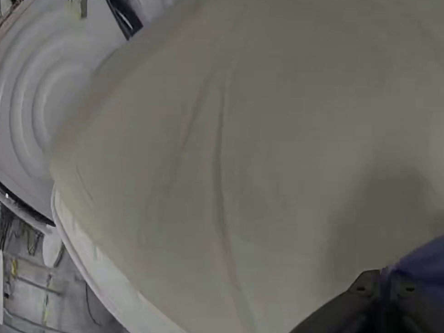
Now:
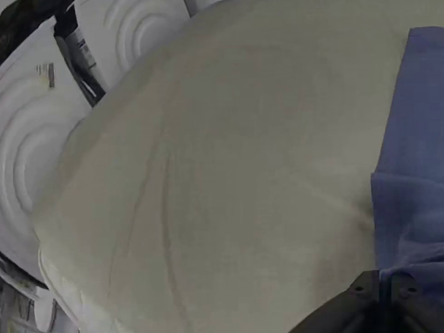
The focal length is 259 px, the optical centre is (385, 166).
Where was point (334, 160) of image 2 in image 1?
[440, 141]
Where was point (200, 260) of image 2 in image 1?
[265, 242]
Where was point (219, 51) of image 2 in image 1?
out of view
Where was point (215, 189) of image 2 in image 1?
[286, 153]
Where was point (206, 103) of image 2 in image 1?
[270, 46]
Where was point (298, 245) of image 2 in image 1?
[400, 240]
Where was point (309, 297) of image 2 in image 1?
hidden
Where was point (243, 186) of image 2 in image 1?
[325, 155]
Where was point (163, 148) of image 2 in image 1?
[213, 91]
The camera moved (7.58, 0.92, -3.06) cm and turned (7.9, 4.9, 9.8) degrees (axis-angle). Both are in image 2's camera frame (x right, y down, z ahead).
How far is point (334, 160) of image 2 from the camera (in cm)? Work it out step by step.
Match in image 1: (440, 141)
Lens distortion: small
With the camera's turn undone = (440, 141) rotated by (-7.9, -4.9, -9.8) degrees = (415, 170)
Parallax in x = 415 − 334 = 81 px
Pixels from centre = 415 − 385 = 30 px
Depth = (focal length × move right − pixels from centre × move ahead) / parallax = (259 × 7.58 − 30 × (-3.06)) / 81 = (1963.22 − (-91.8)) / 81 = 2055.02 / 81 = 25.4 cm
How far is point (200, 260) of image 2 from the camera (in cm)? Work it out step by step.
Match in image 1: (265, 242)
Lens distortion: too large to triangulate
Estimated depth ≈ 18.2 cm
